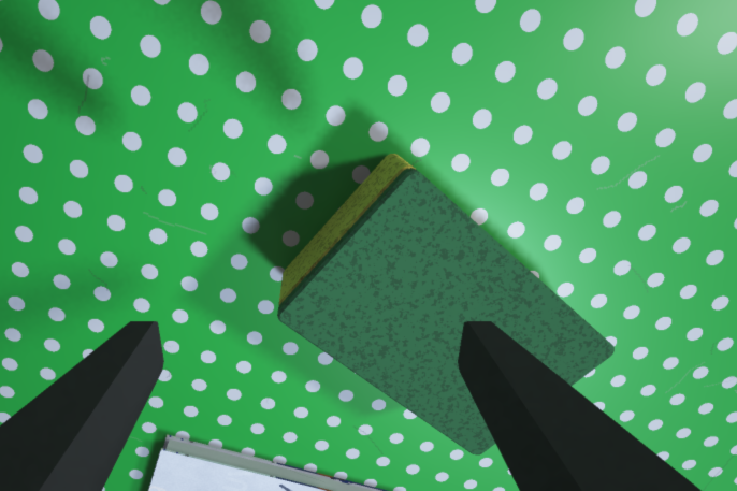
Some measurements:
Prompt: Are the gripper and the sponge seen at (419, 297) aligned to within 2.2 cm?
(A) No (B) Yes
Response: A

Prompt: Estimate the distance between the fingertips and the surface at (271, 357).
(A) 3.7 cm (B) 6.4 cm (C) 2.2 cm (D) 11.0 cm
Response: D

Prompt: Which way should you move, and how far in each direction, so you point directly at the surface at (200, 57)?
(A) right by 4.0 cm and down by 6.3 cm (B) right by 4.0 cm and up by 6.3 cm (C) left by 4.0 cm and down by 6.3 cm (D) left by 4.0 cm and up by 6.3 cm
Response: D

